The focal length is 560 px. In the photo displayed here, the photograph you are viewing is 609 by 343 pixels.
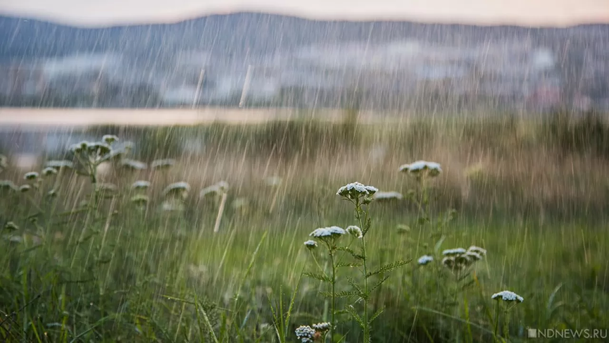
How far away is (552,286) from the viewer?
10.8 ft

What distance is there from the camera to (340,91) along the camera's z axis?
27.3 feet

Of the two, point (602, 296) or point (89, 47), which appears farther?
point (89, 47)

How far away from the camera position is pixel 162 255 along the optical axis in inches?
122

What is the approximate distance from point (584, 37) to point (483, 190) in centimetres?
393

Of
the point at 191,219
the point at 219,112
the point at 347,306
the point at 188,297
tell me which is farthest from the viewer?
the point at 219,112

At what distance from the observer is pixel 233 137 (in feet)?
22.6

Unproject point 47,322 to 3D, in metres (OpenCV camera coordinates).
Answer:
(-1.10, 0.65, 2.40)

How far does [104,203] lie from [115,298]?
1.97 m

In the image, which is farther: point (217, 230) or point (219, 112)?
point (219, 112)

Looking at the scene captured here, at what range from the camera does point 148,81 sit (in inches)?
318

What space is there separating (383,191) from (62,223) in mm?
2738

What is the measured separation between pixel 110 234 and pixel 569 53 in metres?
7.08

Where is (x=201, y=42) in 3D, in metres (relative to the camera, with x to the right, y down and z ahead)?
(-1.69, -2.13, 9.24)

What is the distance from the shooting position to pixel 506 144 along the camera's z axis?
20.1ft

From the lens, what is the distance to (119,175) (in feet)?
16.0

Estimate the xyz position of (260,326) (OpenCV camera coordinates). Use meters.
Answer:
(-0.18, 0.64, 2.32)

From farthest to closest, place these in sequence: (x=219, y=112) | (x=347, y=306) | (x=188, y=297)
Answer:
1. (x=219, y=112)
2. (x=188, y=297)
3. (x=347, y=306)

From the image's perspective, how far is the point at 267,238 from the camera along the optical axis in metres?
4.12

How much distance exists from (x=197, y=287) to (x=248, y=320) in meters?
0.52

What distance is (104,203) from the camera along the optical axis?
457 cm

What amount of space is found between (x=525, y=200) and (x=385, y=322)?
3104 mm

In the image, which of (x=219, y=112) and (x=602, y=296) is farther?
(x=219, y=112)
